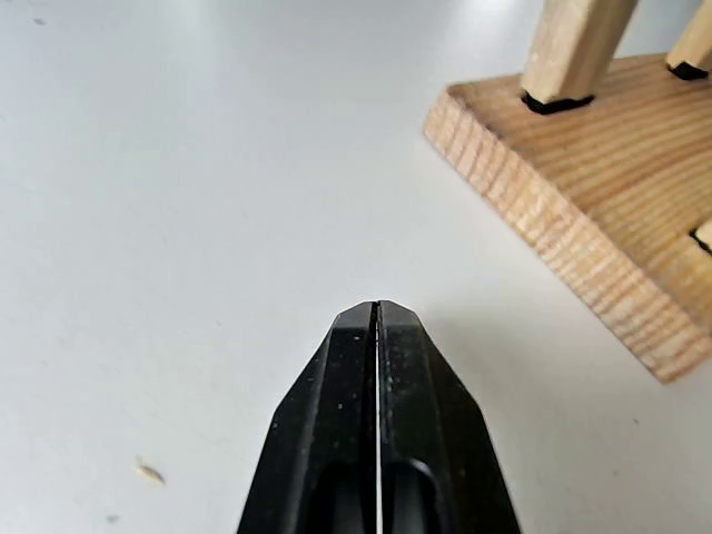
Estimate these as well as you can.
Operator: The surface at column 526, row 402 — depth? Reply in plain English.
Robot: Somewhere near 107 millimetres.
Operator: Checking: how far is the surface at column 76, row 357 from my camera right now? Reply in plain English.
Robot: Roughly 94 millimetres from the viewpoint.
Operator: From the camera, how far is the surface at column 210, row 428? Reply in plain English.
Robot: 90 millimetres, roughly.
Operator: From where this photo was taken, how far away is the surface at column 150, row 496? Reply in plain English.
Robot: Depth: 81 millimetres.
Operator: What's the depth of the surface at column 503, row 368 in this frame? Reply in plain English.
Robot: Its depth is about 112 millimetres.
